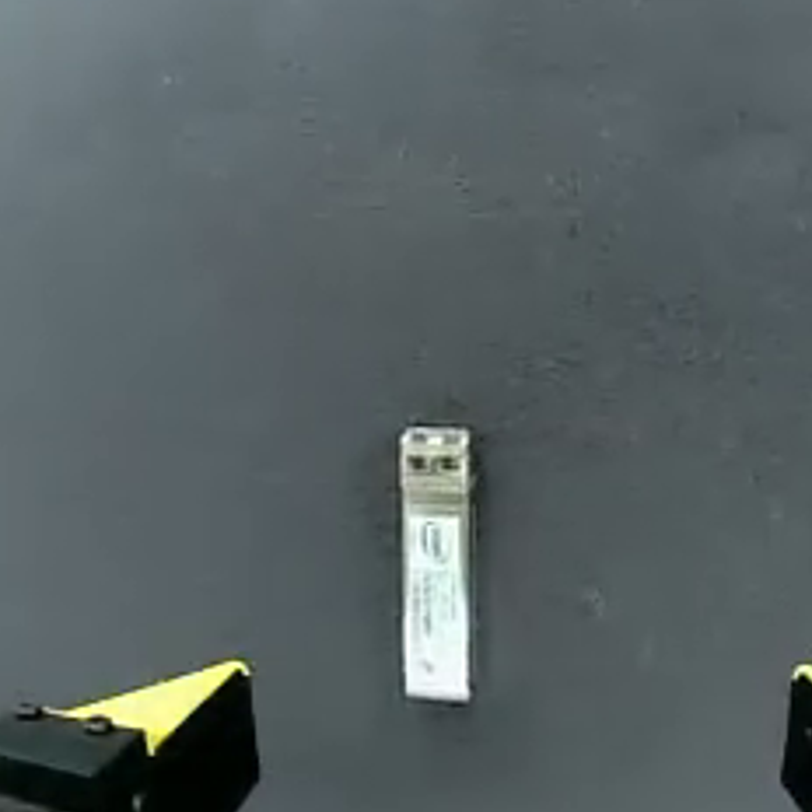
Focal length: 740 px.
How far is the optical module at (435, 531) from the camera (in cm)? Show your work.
Actual span ≈ 5.8 cm
Edge pixels: (435, 428), (435, 701)
Span in the image = 701 - 428 = 273 px
Depth = focal length * actual span / span in the image = 740 * 5.8 / 273 = 15.7 cm
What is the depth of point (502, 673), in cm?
14.8
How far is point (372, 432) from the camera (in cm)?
15.5
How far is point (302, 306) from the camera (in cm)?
15.9
